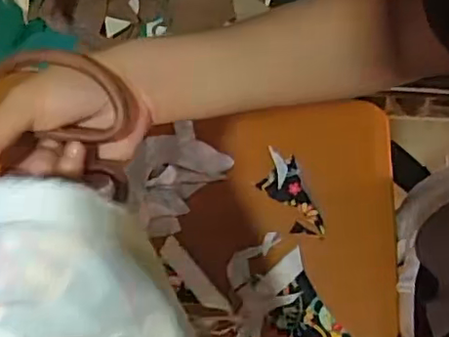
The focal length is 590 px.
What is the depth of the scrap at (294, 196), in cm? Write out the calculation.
Edges: (270, 146), (311, 235)
Actual size ≈ 10.2 cm
Size in the image = sqrt((311 - 270)^2 + (235 - 146)^2) = 98 px
Distance = focal length * actual size / size in the image = 590 * 10.2 / 98 = 61.4 cm
